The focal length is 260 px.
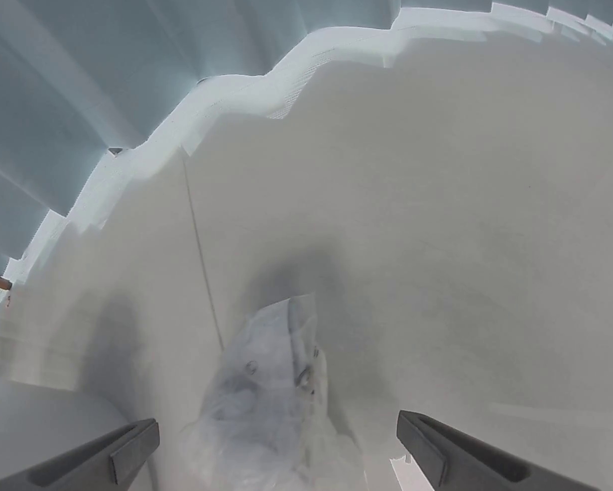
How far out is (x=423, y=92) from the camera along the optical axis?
0.948ft

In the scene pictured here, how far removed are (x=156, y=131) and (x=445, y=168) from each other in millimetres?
435

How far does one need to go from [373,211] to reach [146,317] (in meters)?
0.24

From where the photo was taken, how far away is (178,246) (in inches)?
10.29

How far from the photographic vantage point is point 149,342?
212 millimetres

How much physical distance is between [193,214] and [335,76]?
10.83 inches

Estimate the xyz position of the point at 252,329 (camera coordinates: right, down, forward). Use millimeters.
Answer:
(-32, 50, 148)

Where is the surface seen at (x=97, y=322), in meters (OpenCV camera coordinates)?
(-0.252, 0.083, 0.243)

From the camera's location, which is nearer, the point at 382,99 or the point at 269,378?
the point at 269,378

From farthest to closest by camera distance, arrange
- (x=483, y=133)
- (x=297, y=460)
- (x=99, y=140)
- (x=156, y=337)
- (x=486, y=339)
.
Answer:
(x=99, y=140) → (x=483, y=133) → (x=156, y=337) → (x=486, y=339) → (x=297, y=460)

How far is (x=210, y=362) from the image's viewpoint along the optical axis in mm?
189

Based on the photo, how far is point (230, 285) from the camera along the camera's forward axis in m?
0.22

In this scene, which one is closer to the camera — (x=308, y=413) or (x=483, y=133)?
(x=308, y=413)

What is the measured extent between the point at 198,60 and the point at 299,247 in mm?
350

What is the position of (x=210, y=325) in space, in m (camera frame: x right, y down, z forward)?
(-0.083, 0.067, 0.205)

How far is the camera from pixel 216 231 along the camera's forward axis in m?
0.26

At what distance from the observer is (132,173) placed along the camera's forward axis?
0.37 metres

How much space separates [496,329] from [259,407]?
0.17 m

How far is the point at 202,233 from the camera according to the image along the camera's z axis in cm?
26.0

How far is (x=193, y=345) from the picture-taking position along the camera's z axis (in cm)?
20.0

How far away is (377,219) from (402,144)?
0.314ft

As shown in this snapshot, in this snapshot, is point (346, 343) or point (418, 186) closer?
point (346, 343)

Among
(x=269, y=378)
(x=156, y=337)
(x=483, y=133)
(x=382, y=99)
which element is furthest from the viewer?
(x=382, y=99)
